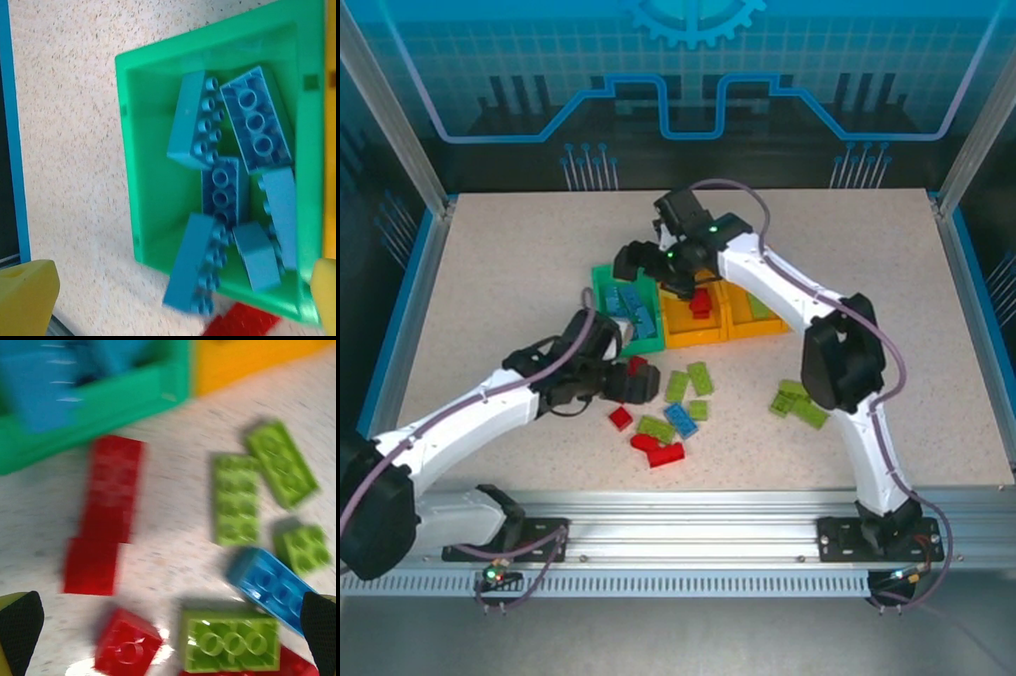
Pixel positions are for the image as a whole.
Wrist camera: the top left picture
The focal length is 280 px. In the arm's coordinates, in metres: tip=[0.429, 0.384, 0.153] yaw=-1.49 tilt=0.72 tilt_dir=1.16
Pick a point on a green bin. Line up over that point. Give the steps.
Green bin: at (151, 175)
Where the gripper would land: (279, 208)
Offset right in the picture ~ -0.077 m
Offset up in the picture ~ 0.018 m
Picture right, in the arm's axes = (cos(yaw), sin(yaw)) = (cos(-1.49), sin(-1.49)) = (0.081, -0.997)
Picture up, in the arm's axes = (-sin(yaw), cos(yaw)) = (0.997, 0.081)
Move = offset right * picture right + offset up * picture up = -0.077 * (0.081, -0.997) + 0.018 * (0.997, 0.081) = (0.012, 0.078) m
Target = tip + move = (0.429, 0.384) + (0.012, 0.078) = (0.441, 0.462) m
Distance to move = sqrt(0.012**2 + 0.078**2) = 0.079 m
Lined up before the move (within 0.02 m)? 0.079 >= 0.02, so no
